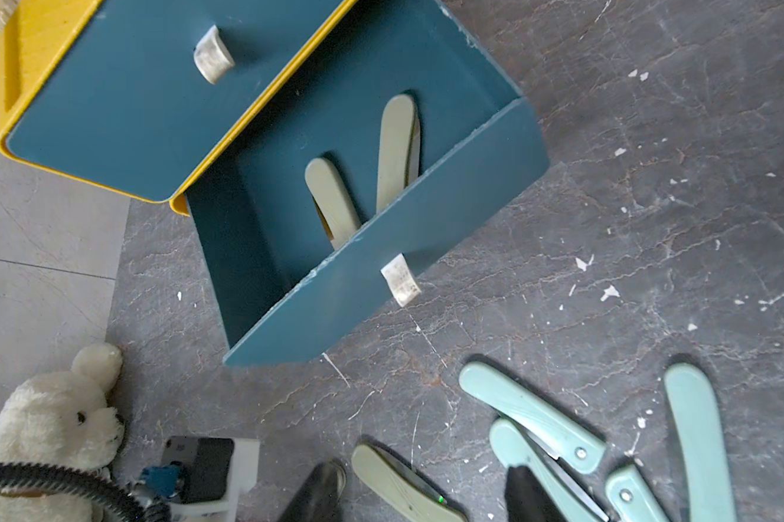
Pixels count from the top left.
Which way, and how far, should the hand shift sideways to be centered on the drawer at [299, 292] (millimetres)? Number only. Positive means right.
-58

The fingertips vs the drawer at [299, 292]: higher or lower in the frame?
lower

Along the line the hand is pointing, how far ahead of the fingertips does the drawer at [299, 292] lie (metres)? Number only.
0.091

